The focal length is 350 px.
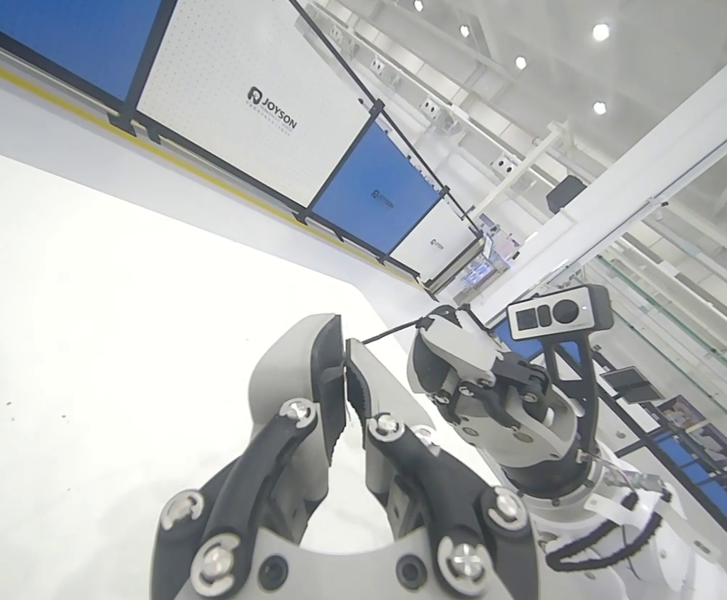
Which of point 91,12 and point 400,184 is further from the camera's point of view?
point 400,184

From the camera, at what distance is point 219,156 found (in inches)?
80.42

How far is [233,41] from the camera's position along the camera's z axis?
5.487ft

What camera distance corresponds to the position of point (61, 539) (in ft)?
0.50

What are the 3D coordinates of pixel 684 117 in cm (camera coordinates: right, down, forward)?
(230.7, -131.2, 261.6)

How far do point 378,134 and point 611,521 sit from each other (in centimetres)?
261.3

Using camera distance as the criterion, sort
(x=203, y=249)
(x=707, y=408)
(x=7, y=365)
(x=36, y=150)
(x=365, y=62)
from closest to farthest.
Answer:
(x=7, y=365), (x=203, y=249), (x=36, y=150), (x=707, y=408), (x=365, y=62)

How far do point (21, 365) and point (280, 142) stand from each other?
2.23 meters

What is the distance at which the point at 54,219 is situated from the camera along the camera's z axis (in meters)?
0.31

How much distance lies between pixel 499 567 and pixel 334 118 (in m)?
2.47

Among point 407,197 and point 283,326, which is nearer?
point 283,326

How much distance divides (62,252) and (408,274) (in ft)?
12.99

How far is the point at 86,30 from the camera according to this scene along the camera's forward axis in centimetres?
137.6

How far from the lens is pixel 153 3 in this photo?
1428 mm

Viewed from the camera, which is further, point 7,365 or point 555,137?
point 555,137

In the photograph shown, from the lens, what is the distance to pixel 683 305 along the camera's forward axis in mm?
4001

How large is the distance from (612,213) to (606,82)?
5.079ft

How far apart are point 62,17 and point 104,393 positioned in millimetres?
1916

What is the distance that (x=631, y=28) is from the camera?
3098 mm

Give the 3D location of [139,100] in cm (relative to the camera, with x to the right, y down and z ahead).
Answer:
(-110.4, -98.0, 164.9)

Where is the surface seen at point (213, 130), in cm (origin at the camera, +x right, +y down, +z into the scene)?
(-85.0, -95.2, 192.5)

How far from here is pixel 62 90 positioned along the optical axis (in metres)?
1.54

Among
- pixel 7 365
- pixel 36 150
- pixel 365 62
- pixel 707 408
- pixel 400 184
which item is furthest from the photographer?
pixel 365 62
